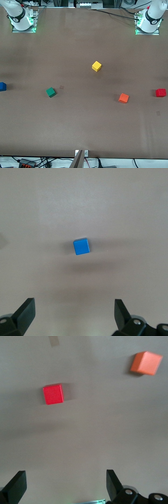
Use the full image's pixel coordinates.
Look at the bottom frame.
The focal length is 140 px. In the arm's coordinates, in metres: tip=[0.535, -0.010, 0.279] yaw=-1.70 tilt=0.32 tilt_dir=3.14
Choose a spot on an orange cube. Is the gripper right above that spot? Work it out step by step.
Orange cube: at (146, 362)
Where the gripper would land: (68, 405)
Offset right in the image ≈ 0.207 m
Offset up in the image ≈ 0.122 m
Image right, in the arm's axes = (cos(yaw), sin(yaw)) = (cos(-1.70), sin(-1.70)) = (-0.129, -0.992)
Image up, in the arm's axes = (-sin(yaw), cos(yaw)) = (0.992, -0.129)
Move = offset right * image right + offset up * image up = 0.207 * (-0.129, -0.992) + 0.122 * (0.992, -0.129) = (0.094, -0.221) m
Target = tip + move = (0.535, -0.010) + (0.094, -0.221) = (0.629, -0.231) m
Length of the move = sqrt(0.094^2 + (-0.221)^2) = 0.240 m
Lined up (within 0.02 m)? 0.240 >= 0.02, so no
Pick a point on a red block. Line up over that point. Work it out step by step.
Red block: at (53, 394)
Where the gripper would land: (68, 405)
Offset right in the image ≈ -0.038 m
Offset up in the image ≈ 0.045 m
Image right, in the arm's axes = (cos(yaw), sin(yaw)) = (cos(-1.70), sin(-1.70)) = (-0.129, -0.992)
Image up, in the arm's axes = (-sin(yaw), cos(yaw)) = (0.992, -0.129)
Move = offset right * image right + offset up * image up = -0.038 * (-0.129, -0.992) + 0.045 * (0.992, -0.129) = (0.050, 0.032) m
Target = tip + move = (0.535, -0.010) + (0.050, 0.032) = (0.585, 0.022) m
Length of the move = sqrt(0.050^2 + 0.032^2) = 0.059 m
Lined up already (within 0.02 m)? 0.059 >= 0.02, so no
